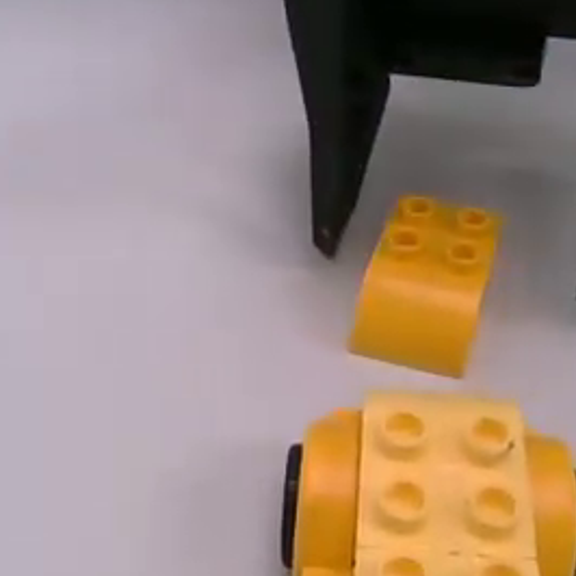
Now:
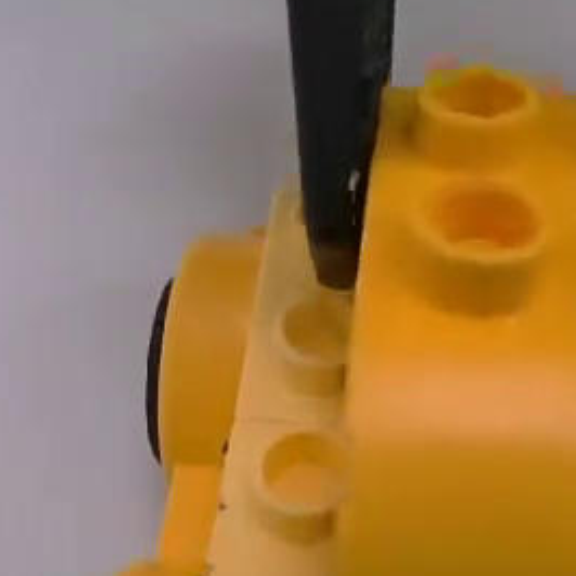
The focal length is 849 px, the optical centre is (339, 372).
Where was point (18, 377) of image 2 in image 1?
[156, 514]
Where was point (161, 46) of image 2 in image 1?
[226, 260]
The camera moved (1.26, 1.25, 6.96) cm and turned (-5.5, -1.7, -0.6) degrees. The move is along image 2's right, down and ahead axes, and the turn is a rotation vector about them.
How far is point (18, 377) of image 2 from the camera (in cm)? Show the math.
Match in image 1: (156, 514)
Lens distortion: small
With the camera's turn undone = (156, 514) rotated by (5.5, 1.7, 0.6) degrees = (183, 429)
Shift in x = 183 - 18 = 165 px
Pixels from centre = 183 - 339 = -156 px
Depth = (focal length * move right - pixels from centre * move ahead) / shift = (849 * 1.26 - (-156) * 6.96) / 165 = (1069.74 - (-1085.76)) / 165 = 2155.5 / 165 = 13.1 cm
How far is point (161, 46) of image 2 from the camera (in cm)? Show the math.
Match in image 1: (226, 260)
Lens distortion: small
With the camera's turn undone = (226, 260) rotated by (5.5, 1.7, 0.6) degrees = (251, 175)
Shift in y = 175 - 46 = 129 px
Pixels from centre = 175 - 372 = -197 px
Depth = (focal length * move down - pixels from centre * move ahead) / shift = (849 * 1.25 - (-197) * 6.96) / 129 = (1061.25 - (-1371.12)) / 129 = 2432.37 / 129 = 18.9 cm
